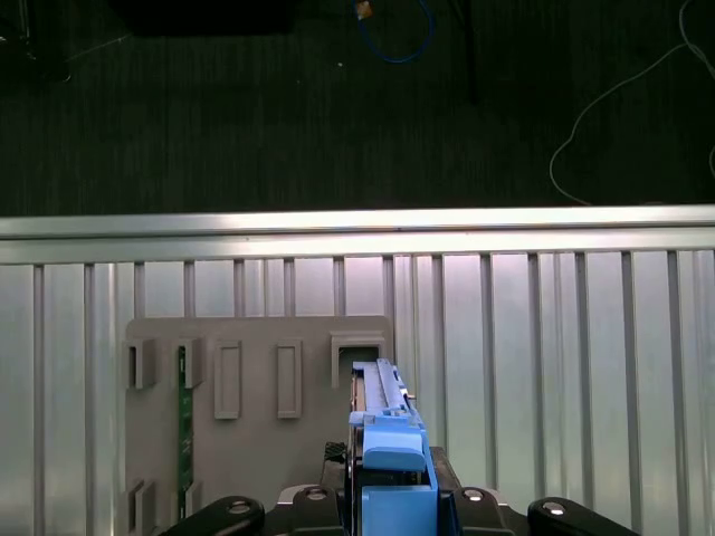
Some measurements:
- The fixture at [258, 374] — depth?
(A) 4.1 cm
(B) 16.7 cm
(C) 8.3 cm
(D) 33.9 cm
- D
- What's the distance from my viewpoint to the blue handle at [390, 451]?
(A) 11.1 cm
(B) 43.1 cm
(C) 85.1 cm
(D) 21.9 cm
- A
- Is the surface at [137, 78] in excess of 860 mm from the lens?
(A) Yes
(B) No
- A
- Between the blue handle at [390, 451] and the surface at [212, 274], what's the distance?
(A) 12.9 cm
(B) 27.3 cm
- B
